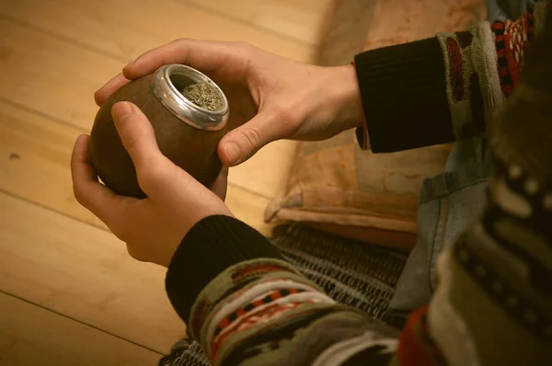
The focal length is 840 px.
Q1. How broad is the brown gourd, in inches? Answer in a sentence.
A1. A grasp on the brown gourd requires a jaw opening of about 3.4 in.

Q2. Quick one: depth of the dark knit cuff at column 211, row 257, in inches? Answer in a sentence.
A2. Along the camera's viewing axis, the dark knit cuff at column 211, row 257 is 20.6 in out.

Q3. If I'm looking through this camera, how far away is the brown gourd, in inches? Answer in a sentence.
A3. In this image, the depth of the brown gourd is roughly 22.3 in.

Q4. Quick check: how far is the dark knit cuff at column 211, row 257 from the brown gourd at column 169, row 129, in inches? Answer in a sentence.
A4. distance from the dark knit cuff at column 211, row 257 to the brown gourd at column 169, row 129 is roughly 3.9 in

